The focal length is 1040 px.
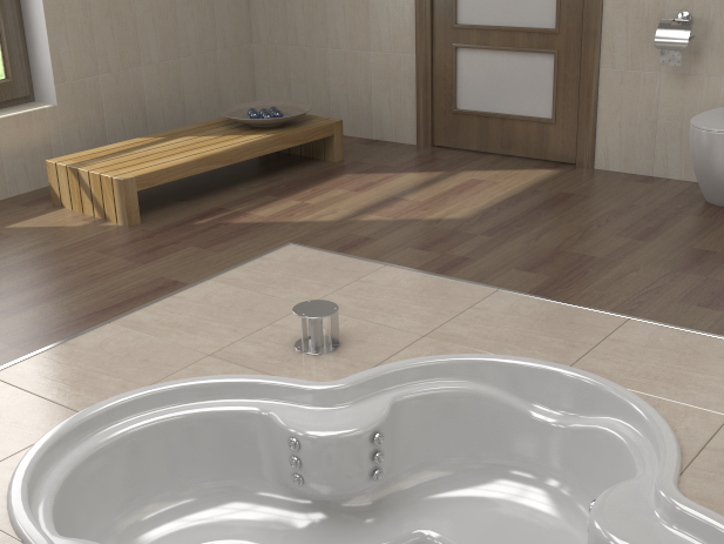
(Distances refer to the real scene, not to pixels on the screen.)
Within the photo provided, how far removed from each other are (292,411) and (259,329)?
1.76ft

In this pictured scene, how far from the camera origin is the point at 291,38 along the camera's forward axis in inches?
246

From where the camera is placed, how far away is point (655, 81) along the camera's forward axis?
5.01 meters

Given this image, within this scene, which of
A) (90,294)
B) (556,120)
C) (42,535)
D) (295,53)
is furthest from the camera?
(295,53)

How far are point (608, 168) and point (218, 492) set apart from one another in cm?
294

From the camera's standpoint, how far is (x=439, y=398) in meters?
3.20

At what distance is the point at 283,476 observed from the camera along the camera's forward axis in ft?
10.2

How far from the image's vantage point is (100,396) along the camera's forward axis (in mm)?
3094

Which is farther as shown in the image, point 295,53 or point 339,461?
point 295,53

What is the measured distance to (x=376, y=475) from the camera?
9.95 feet

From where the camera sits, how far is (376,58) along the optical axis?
5918 millimetres

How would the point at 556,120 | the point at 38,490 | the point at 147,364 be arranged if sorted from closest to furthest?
1. the point at 38,490
2. the point at 147,364
3. the point at 556,120

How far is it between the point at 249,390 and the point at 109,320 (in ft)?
2.54

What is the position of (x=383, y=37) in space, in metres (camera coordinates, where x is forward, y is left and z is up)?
(5.85, -0.12, 1.30)

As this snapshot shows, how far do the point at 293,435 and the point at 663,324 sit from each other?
1.32m

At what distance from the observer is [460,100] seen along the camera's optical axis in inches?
225

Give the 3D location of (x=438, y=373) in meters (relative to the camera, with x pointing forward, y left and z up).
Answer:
(3.23, -0.24, -0.31)

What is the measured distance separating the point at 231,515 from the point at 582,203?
93.8 inches

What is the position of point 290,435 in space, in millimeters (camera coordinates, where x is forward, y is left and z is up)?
(2993, 207, -472)

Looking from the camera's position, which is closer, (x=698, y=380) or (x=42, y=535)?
(x=42, y=535)

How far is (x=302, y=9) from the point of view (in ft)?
20.1

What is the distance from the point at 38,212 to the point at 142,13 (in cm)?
140

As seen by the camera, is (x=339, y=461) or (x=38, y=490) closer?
(x=38, y=490)
